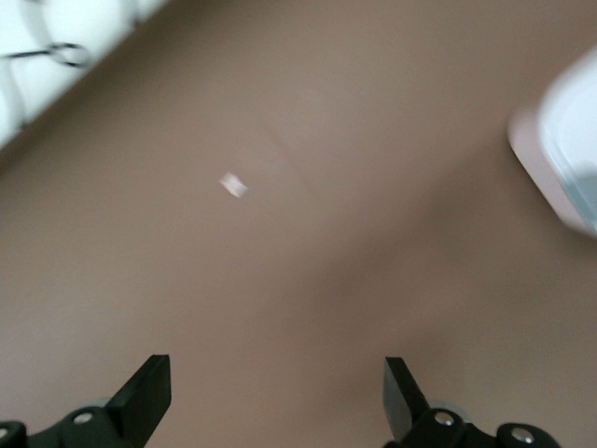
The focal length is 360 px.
**Question:** Checking: how far is the point at (153, 349) from my camera right now (cm)? Round it. Say it as you would aloud.
**Answer:** sixty-two centimetres

**Question:** Is the small pale scrap more than 28 centimetres from where the picture was taken? Write 1 for yes and 0 for no.
**Answer:** 1

**Question:** Along the viewing direction, how far away is the point at (139, 302) (cm)? Round it. Say it as you would aloud.
**Answer:** sixty-one centimetres

